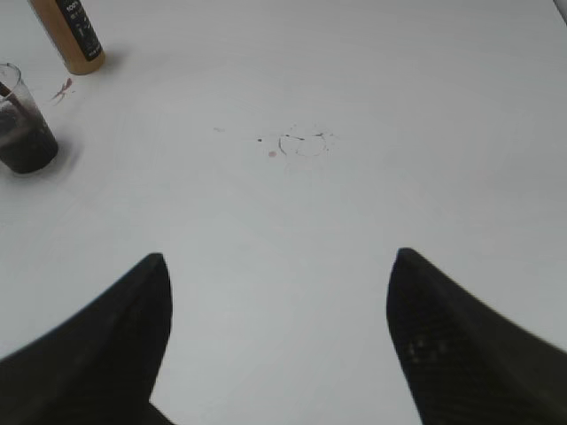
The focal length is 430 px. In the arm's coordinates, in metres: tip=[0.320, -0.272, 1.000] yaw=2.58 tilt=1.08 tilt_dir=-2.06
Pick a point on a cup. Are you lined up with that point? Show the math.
Cup: pixel (22, 119)
Where the gripper would land if it went straight down: below the image
Offset right in the image ~ -0.258 m
Offset up in the image ~ 0.257 m
Image right, in the arm's axes = (cos(yaw), sin(yaw)) = (cos(2.58), sin(2.58)) = (-0.846, 0.533)
Image up, in the arm's axes = (-sin(yaw), cos(yaw)) = (-0.533, -0.846)
Move = offset right * image right + offset up * image up = -0.258 * (-0.846, 0.533) + 0.257 * (-0.533, -0.846) = (0.081, -0.355) m
Target = tip + move = (0.320, -0.272) + (0.081, -0.355) = (0.401, -0.627) m
Distance to move = sqrt(0.081**2 + (-0.355)**2) = 0.364 m
Lined up (within 0.02 m)? 0.364 >= 0.02, so no
